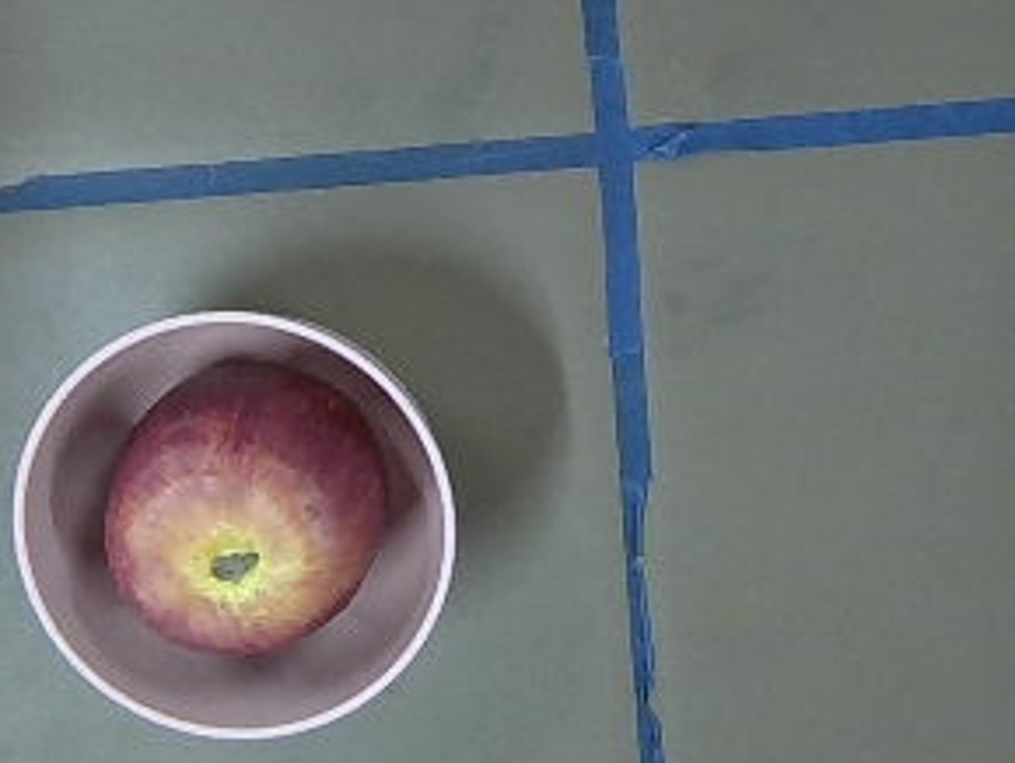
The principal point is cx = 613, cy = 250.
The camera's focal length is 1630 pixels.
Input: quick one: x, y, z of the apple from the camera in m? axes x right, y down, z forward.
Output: (-0.097, 0.070, 0.428)
